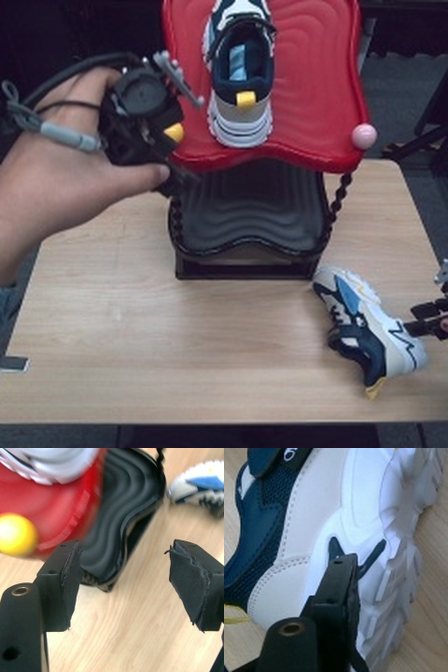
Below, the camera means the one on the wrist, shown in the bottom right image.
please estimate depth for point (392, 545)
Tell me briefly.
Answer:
Depth: 11.2 centimeters.
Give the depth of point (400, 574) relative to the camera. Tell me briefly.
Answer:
It's 12.8 centimeters away.
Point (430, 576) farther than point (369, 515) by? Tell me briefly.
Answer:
My estimate is 6.3 centimeters.
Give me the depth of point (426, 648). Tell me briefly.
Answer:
Depth: 17.7 centimeters.
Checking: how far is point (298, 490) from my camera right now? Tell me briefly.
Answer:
13.2 centimeters.
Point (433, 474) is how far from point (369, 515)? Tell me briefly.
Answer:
About 6.8 centimeters, straight-line.
